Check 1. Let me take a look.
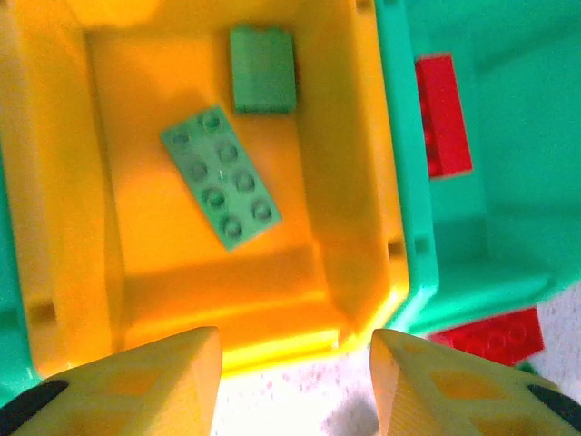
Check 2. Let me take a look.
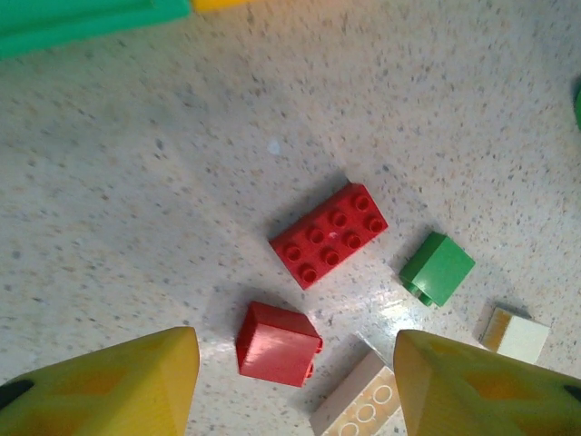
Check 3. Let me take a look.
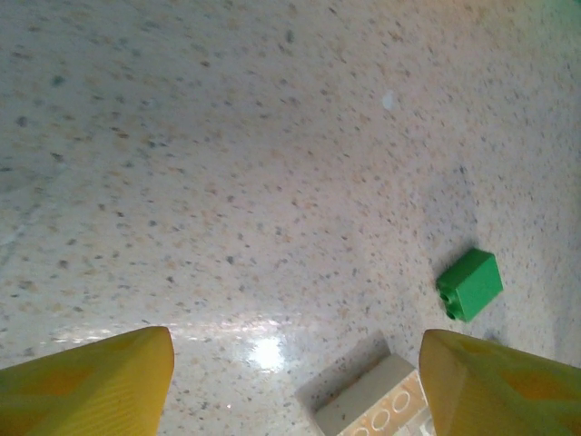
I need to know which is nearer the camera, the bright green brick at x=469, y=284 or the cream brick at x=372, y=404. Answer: That's the cream brick.
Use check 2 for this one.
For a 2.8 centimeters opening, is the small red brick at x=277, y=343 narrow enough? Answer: no
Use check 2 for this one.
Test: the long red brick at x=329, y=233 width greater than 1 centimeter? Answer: yes
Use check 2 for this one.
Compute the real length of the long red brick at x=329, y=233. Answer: Around 6.2 centimeters, longest side.
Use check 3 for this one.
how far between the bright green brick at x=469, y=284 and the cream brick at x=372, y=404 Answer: Roughly 9.6 centimeters.
